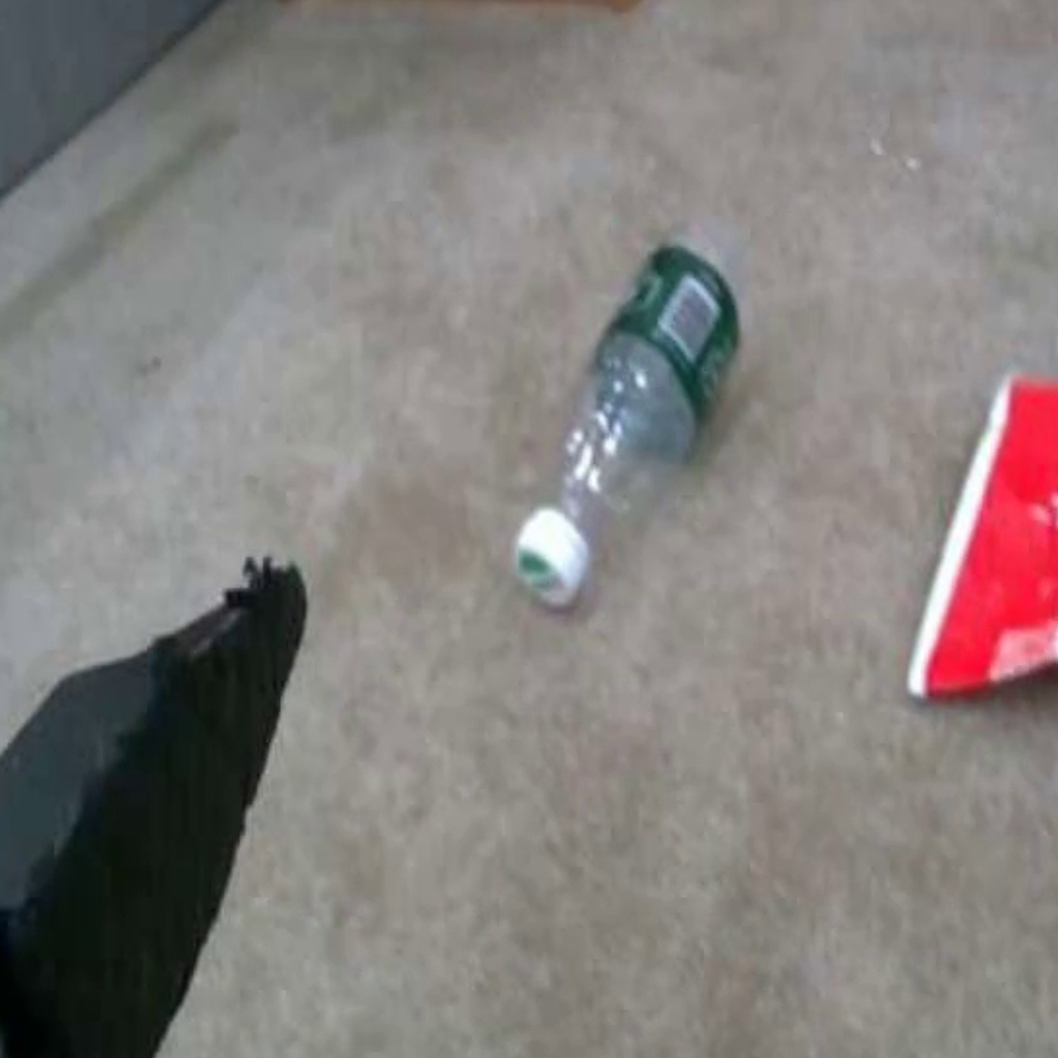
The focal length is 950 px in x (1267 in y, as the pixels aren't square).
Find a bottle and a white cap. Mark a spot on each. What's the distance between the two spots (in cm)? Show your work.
Bottle: pixel (672, 339), depth ≈ 43.8 cm
White cap: pixel (550, 548), depth ≈ 40.5 cm
Offset in the image plane ≈ 9.2 cm
Depth offset = 43.8 - 40.5 = 3.3 cm
Straight-line distance = √(offset in the image plane² + depth offset²) = √(9.2² + 3.3²) = 9.8 cm
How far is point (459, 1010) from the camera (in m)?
0.33
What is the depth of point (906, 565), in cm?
42.1
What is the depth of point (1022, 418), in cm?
43.9
